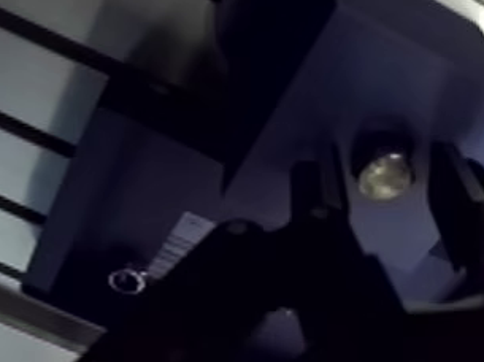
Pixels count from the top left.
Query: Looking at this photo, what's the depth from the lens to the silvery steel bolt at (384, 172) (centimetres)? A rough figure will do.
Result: roughly 18 cm
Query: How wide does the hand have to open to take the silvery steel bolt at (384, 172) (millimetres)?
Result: roughly 16 mm
